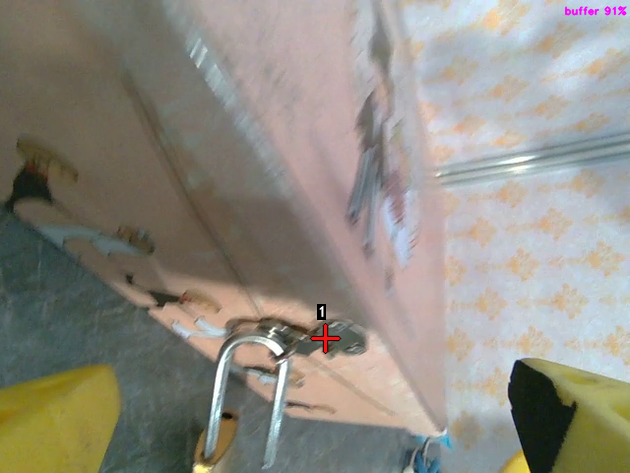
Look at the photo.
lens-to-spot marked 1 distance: 4.8 inches
